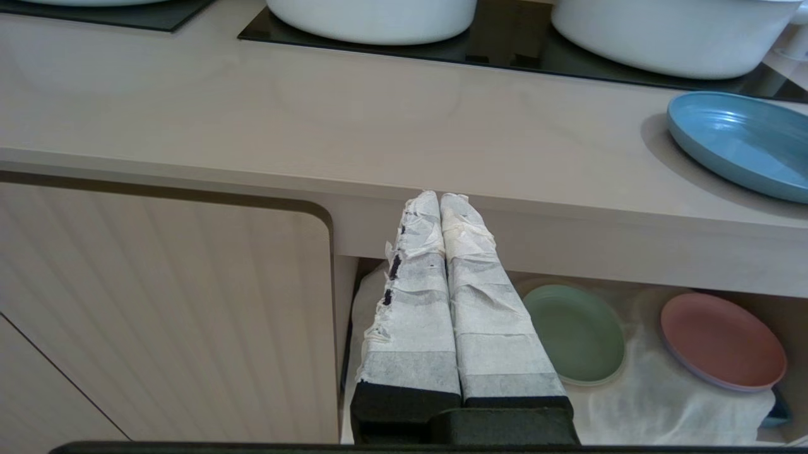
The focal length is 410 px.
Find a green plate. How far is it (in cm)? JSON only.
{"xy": [576, 323], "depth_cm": 79.0}
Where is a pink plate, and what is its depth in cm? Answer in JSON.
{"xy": [724, 345], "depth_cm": 77.2}
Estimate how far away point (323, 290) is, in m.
0.44
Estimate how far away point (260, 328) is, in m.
0.50
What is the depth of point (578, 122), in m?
0.47
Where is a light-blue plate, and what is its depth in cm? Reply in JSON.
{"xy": [742, 134], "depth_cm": 48.9}
